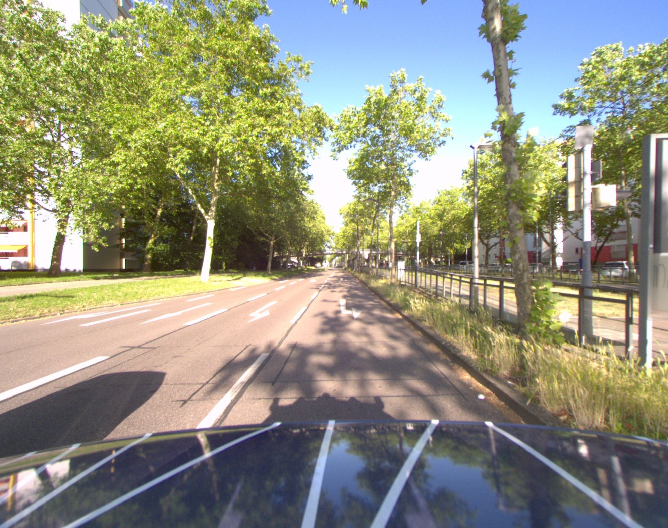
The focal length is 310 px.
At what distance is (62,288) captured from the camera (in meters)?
15.4

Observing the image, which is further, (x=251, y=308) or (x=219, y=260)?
(x=219, y=260)

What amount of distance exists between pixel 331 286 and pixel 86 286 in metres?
14.6

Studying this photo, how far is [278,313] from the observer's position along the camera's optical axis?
10.9 m

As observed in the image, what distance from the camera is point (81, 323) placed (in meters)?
9.68

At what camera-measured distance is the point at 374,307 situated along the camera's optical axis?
455 inches

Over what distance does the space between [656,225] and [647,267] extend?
442mm

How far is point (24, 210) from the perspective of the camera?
50.6 feet

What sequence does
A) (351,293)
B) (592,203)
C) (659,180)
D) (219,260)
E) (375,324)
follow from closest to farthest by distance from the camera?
(659,180), (592,203), (375,324), (351,293), (219,260)

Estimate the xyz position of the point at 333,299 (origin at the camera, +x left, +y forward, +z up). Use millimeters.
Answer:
(69, 14582, -1691)

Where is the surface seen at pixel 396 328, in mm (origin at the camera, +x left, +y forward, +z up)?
(-1549, 7676, -1636)

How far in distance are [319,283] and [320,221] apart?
25.9m

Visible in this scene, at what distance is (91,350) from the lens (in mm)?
6519

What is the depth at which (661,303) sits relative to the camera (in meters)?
3.20

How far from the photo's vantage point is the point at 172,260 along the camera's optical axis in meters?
35.9

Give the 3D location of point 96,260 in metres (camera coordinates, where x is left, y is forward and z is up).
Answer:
(28.90, 36.69, 0.36)

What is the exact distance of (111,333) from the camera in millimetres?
8108

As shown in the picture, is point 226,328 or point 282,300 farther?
point 282,300

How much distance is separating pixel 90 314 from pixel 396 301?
11380 mm

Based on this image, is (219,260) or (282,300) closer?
(282,300)

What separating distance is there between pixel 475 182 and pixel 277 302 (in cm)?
970

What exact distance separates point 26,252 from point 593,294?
166ft

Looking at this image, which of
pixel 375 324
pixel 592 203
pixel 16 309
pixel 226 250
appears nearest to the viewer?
pixel 592 203
